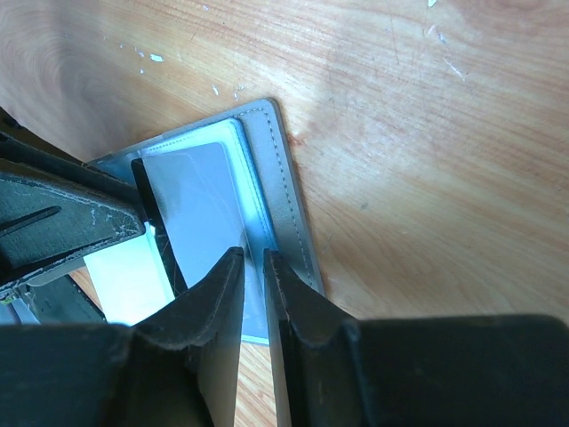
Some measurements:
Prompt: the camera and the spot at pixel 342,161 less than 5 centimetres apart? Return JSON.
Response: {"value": false}

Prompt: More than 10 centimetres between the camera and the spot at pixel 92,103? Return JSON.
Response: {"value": true}

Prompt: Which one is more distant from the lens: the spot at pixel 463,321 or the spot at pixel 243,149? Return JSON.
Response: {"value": "spot at pixel 243,149"}

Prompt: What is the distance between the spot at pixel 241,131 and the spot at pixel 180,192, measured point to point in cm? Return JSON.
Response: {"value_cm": 4.5}

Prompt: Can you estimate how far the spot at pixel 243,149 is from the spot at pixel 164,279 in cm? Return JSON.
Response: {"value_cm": 9.2}

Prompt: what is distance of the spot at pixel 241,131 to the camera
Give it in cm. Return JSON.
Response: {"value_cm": 13.9}

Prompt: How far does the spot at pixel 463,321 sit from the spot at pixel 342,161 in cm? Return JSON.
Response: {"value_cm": 9.4}

